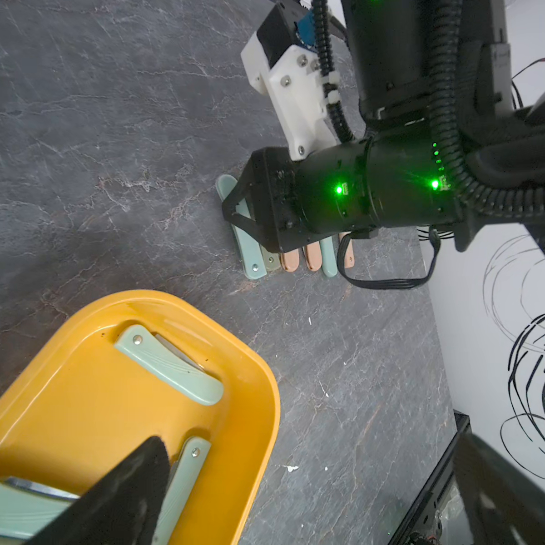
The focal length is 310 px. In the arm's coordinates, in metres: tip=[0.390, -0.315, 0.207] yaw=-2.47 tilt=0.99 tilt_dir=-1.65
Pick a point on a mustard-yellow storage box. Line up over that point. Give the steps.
Mustard-yellow storage box: pixel (89, 392)
Where the gripper would land: (124, 384)
Offset right in the picture ≈ -0.021 m
Offset up in the picture ≈ -0.002 m
Picture right, in the arm's axes = (cos(yaw), sin(yaw)) = (cos(-2.47), sin(-2.47)) = (-0.783, -0.622)
Picture up, in the arm's axes = (-sin(yaw), cos(yaw)) = (0.622, -0.783)
Move = offset right × picture right + offset up × picture up = -0.021 × (-0.783, -0.622) + (-0.002) × (0.622, -0.783) = (0.015, 0.015) m
New position = tip + move = (0.390, -0.315) + (0.015, 0.015) = (0.405, -0.300) m
Length of the move = √(0.015² + 0.015²) = 0.021 m
Lined up before the move (within 0.02 m)? 0.021 ≥ 0.02, so no
